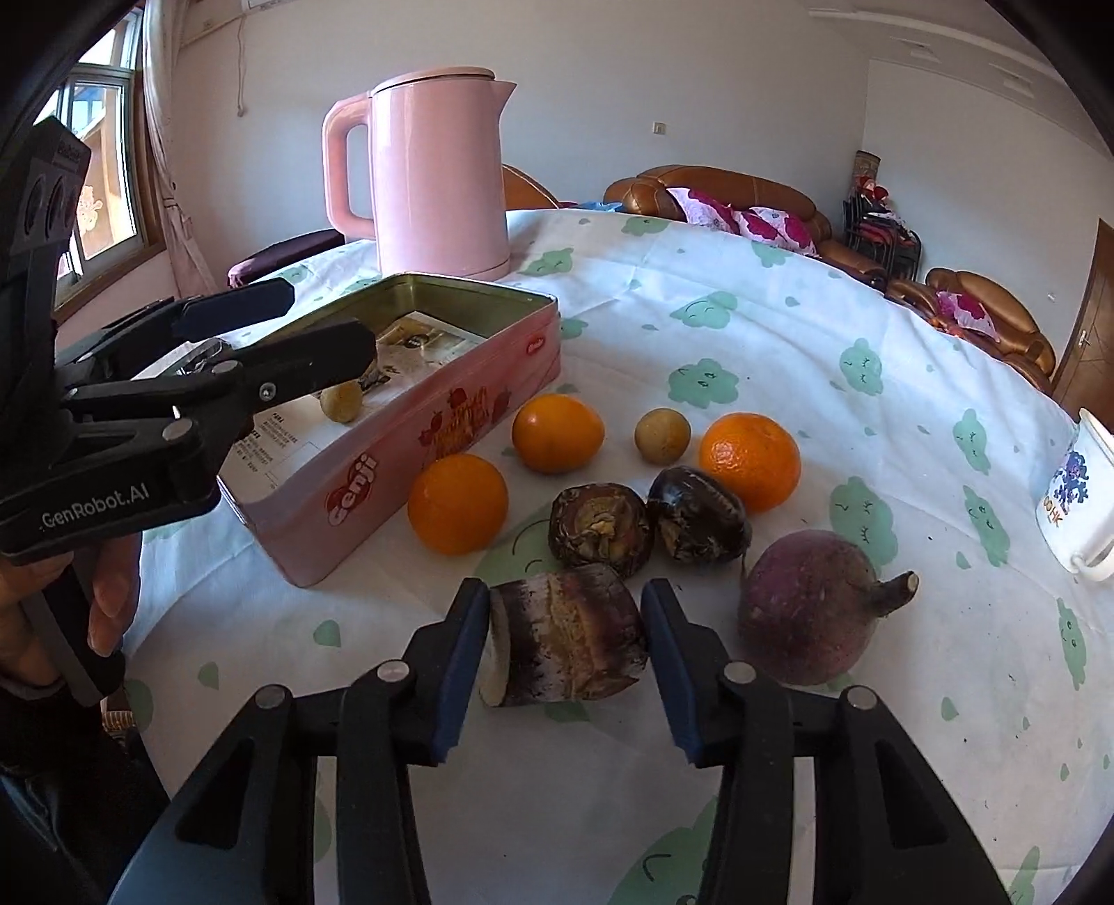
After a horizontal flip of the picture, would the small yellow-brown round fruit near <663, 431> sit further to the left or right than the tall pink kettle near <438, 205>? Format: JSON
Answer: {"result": "left"}
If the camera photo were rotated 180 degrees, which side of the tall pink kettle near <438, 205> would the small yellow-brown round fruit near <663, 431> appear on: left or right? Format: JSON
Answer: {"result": "left"}
